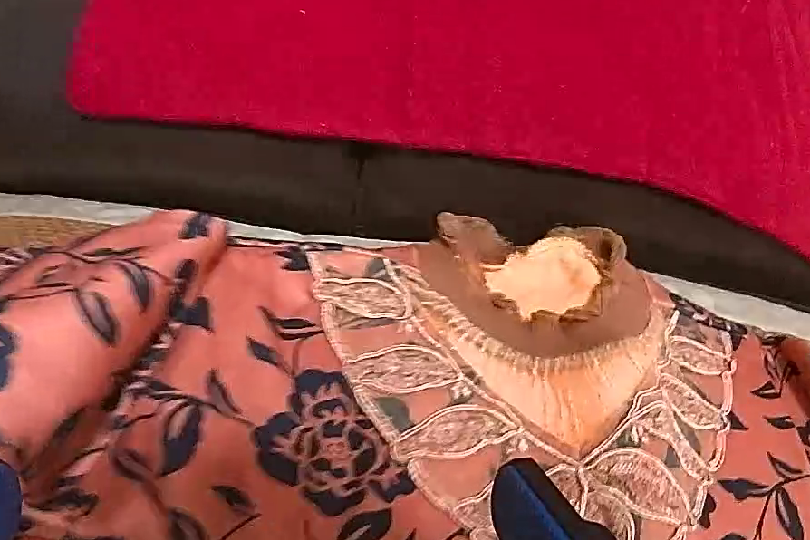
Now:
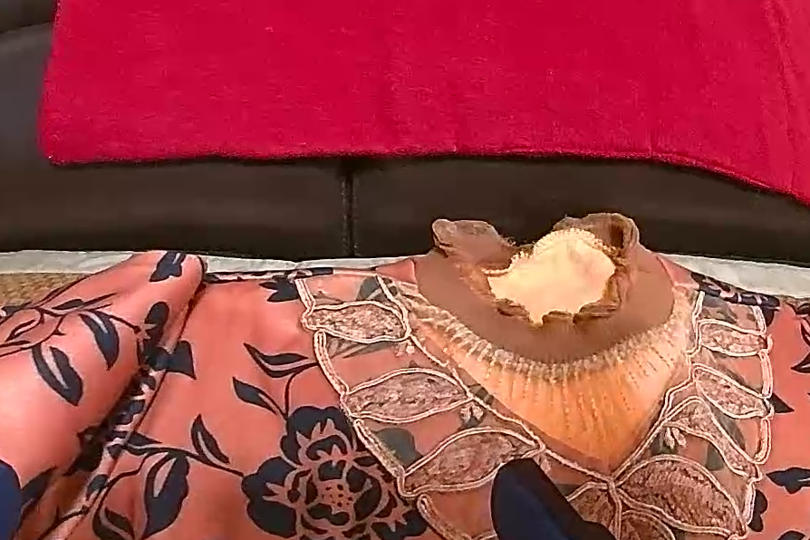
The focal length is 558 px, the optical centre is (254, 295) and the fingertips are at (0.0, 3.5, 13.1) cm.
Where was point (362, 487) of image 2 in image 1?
[360, 447]
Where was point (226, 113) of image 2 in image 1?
[252, 86]
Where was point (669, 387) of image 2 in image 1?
[638, 390]
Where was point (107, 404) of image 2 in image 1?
[136, 349]
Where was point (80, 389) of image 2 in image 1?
[117, 332]
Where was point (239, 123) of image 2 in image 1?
[264, 97]
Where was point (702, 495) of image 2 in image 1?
[659, 487]
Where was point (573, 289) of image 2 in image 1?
[560, 292]
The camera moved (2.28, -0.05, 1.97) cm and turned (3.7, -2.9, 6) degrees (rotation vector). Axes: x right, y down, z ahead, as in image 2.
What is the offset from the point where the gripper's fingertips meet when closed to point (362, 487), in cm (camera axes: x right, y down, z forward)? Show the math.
In image 1: (360, 447)
Lens distortion: small
Corrected for the turn = (360, 447) rotated by (-3.7, 2.9, -6) degrees = (410, 475)
Shift in x = 410 - 362 = 48 px
Pixels from centre = 410 - 254 = 156 px
Depth = (focal length * move right - pixels from centre * move ahead) / shift = (558 * 2.28 - 156 * 1.97) / 48 = (1272.24 - 307.32) / 48 = 964.92 / 48 = 20.1 cm
Right of the camera ~ 4.1 cm
Down from the camera ~ 7.3 cm
Offset = (right, down, depth) - fingertips = (4.1, 7.3, 20.1) - (0.0, 3.5, 13.1) = (4.1, 3.8, 7.0) cm
Between the fingers? no
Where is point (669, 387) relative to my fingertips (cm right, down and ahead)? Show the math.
In image 1: (638, 390)
Lens distortion: too large to triangulate
Depth ~ 20.0 cm
Right of the camera ~ 19.0 cm
Down from the camera ~ 4.2 cm
Offset = (right, down, depth) - fingertips = (19.0, 4.2, 20.0) - (0.0, 3.5, 13.1) = (19.0, 0.7, 6.9) cm
Between the fingers? no
